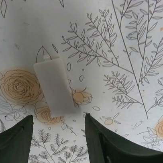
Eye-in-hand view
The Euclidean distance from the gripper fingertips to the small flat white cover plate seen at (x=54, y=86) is 31mm.
